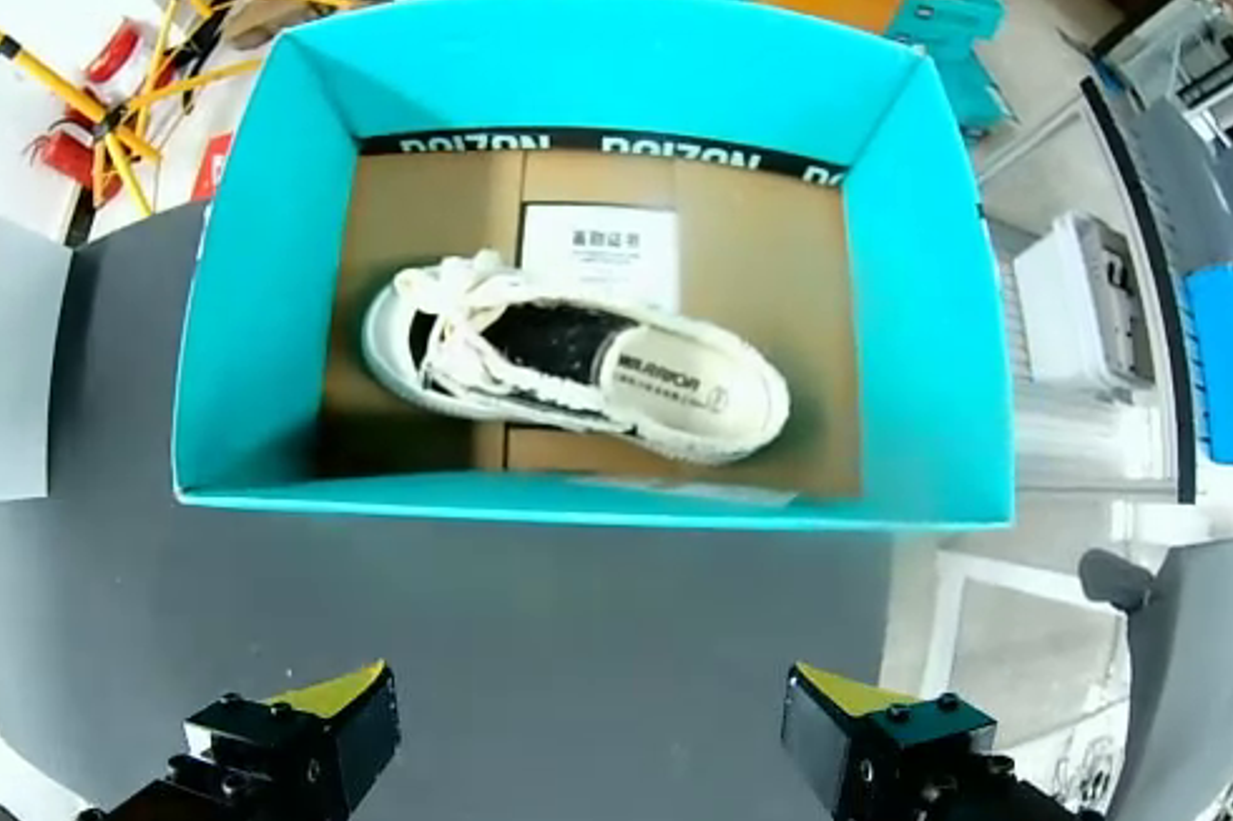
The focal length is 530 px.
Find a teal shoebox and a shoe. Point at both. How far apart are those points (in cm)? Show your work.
Teal shoebox: at (619, 71), depth ~ 25.4 cm
Shoe: at (478, 345), depth ~ 25.6 cm
Gap in the image plane ~ 20.1 cm
Depth gap = 25.6 - 25.4 = 0.2 cm
Total distance = sqrt(gap in the image plane**2 + depth gap**2) = sqrt(20.1**2 + 0.2**2) = 20.1 cm
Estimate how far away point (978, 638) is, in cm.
63.9
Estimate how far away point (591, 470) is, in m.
0.34
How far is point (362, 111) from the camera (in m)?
0.28
